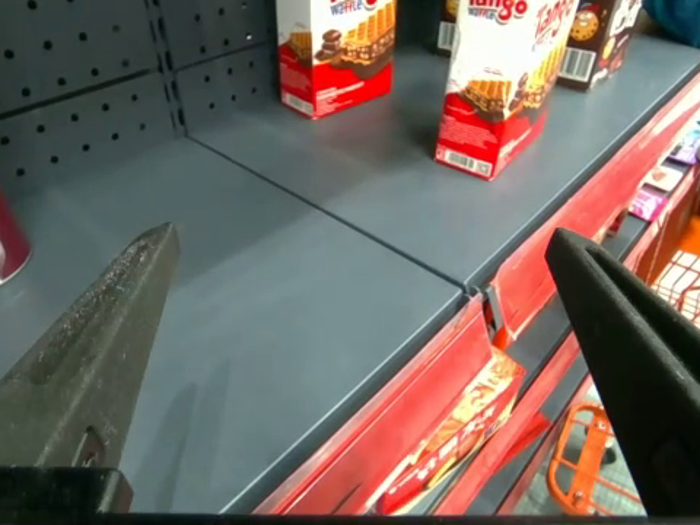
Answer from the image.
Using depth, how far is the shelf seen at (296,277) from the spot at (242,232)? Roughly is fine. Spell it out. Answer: five centimetres
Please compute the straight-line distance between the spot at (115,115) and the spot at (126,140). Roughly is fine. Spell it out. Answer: two centimetres
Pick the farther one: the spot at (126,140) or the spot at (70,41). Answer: the spot at (126,140)
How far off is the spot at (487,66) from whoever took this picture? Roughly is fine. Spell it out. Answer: thirty-three centimetres
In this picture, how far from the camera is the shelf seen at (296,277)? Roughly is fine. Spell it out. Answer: twenty-seven centimetres
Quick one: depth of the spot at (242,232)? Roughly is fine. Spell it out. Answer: twenty-nine centimetres
